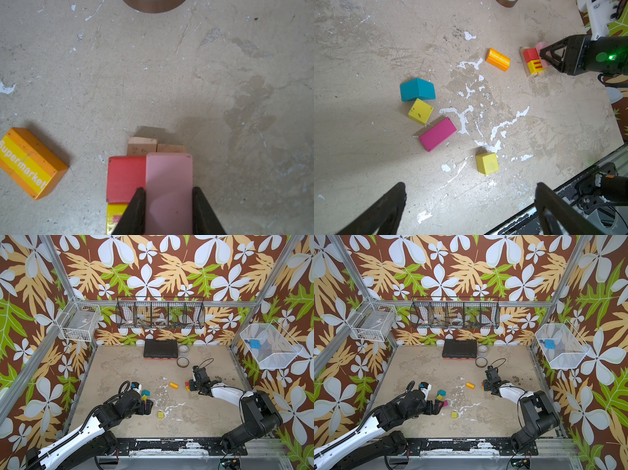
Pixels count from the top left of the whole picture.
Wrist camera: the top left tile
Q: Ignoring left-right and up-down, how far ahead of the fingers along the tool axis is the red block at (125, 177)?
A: 1.4 cm.
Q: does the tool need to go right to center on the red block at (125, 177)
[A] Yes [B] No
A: [B]
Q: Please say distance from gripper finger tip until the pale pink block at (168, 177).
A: 1.5 cm.
